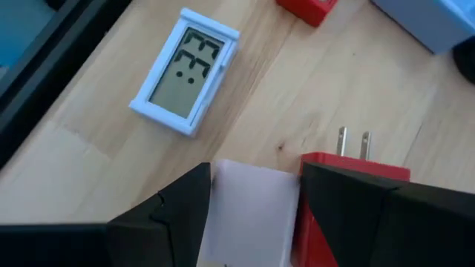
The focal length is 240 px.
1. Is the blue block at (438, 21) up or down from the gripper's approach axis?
For pointing at the blue block at (438, 21), the required vertical shift in the gripper frame is up.
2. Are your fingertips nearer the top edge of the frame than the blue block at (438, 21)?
No.
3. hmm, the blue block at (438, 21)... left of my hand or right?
Compared with the jaws, the blue block at (438, 21) is off to the right.
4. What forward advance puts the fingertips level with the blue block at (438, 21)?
Ignoring sideways offset, the blue block at (438, 21) is ahead of the fingertips along the gripper's pointing direction by 5.0 centimeters.
